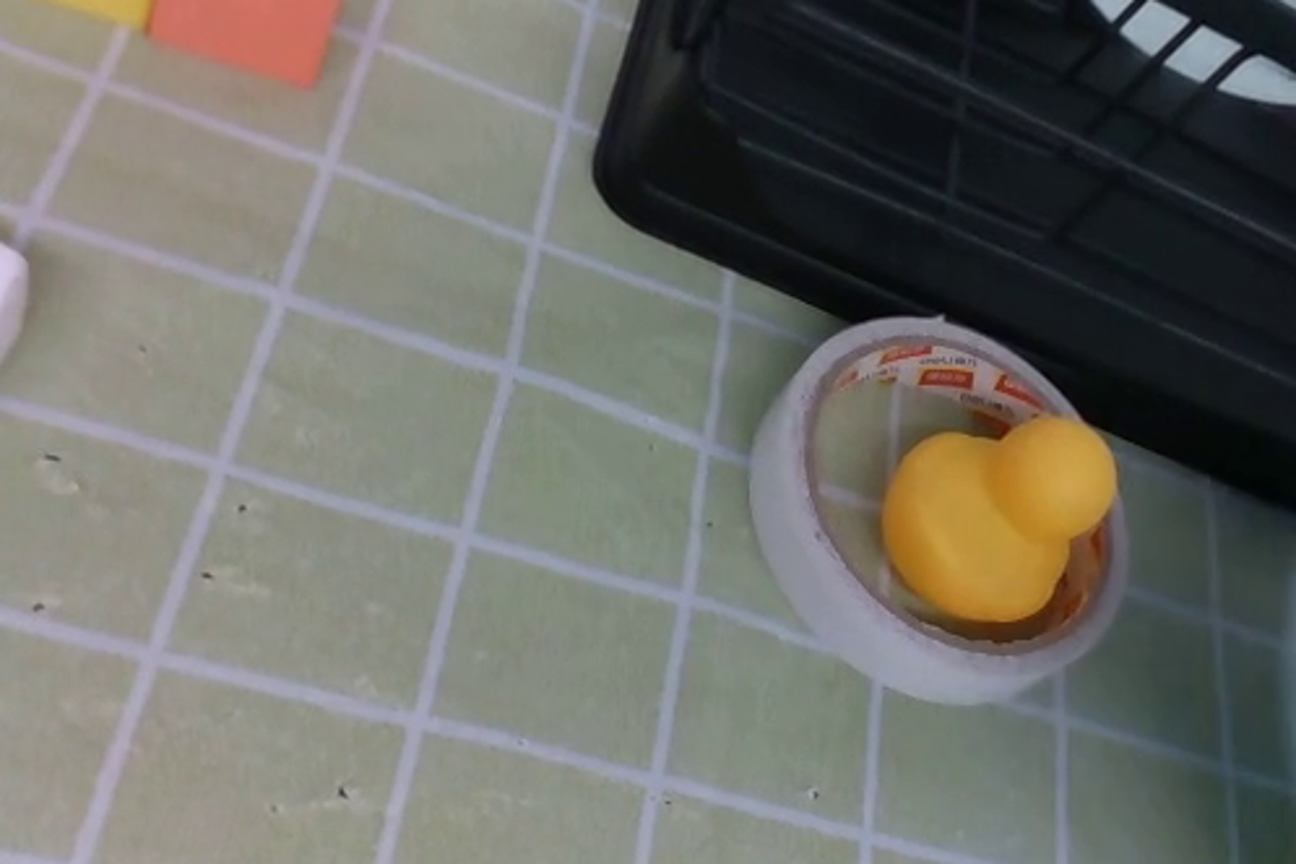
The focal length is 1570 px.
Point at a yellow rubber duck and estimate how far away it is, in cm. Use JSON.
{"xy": [982, 519], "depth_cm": 35.4}
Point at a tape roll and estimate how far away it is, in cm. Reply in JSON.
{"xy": [854, 607], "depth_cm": 33.7}
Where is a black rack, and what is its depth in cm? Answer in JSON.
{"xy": [878, 108], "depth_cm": 41.0}
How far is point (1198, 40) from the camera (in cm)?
48.3
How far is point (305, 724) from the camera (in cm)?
28.8
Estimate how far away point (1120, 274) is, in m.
0.429
